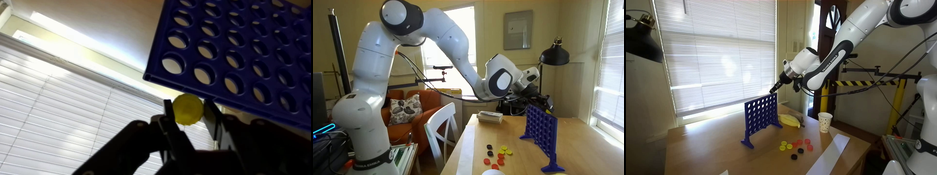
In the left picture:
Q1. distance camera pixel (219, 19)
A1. Somewhere near 214 mm.

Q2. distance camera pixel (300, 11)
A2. Somewhere near 274 mm.

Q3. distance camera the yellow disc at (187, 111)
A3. Somewhere near 155 mm.

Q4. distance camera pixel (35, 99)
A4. Somewhere near 512 mm.

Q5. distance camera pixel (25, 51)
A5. Somewhere near 534 mm.

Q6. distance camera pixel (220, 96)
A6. Somewhere near 175 mm.

